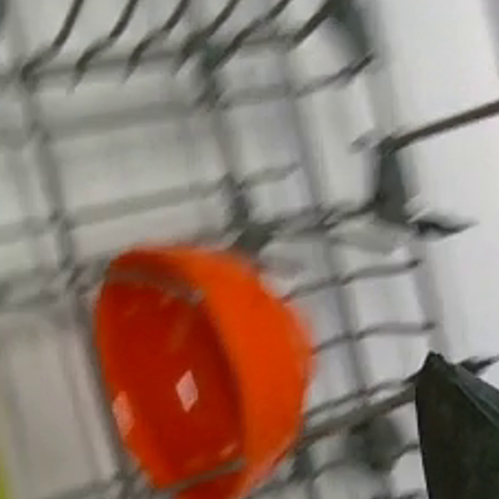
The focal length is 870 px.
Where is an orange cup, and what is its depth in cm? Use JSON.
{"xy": [187, 436], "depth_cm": 36.6}
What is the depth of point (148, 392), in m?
0.370
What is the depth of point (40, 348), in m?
0.367
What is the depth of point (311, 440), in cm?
40.5
